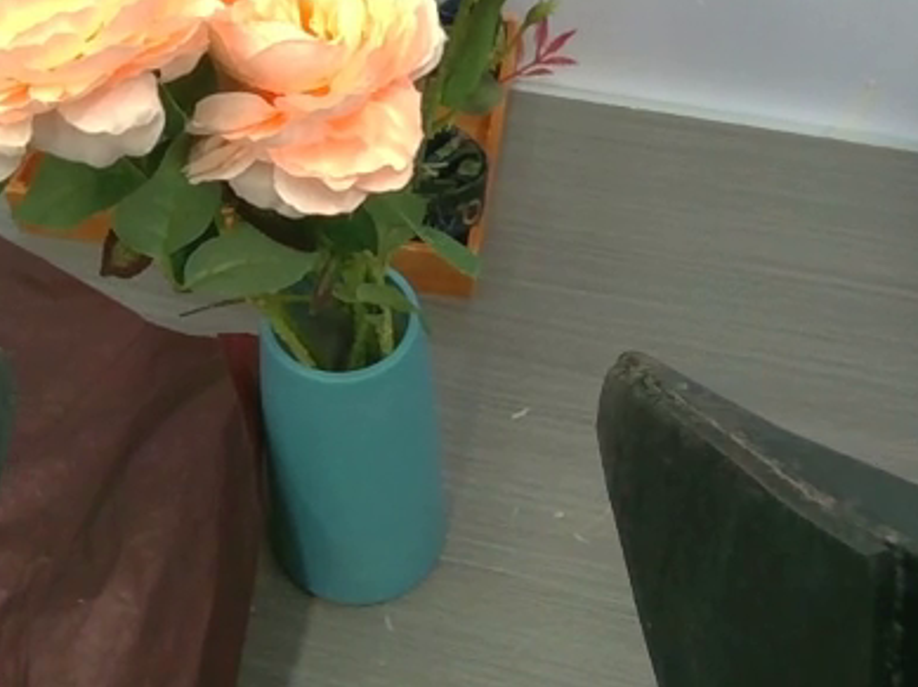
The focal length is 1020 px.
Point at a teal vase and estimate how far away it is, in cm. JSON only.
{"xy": [352, 421], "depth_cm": 45.0}
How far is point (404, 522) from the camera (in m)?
0.528
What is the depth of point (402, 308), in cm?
44.0
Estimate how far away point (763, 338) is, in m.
0.684
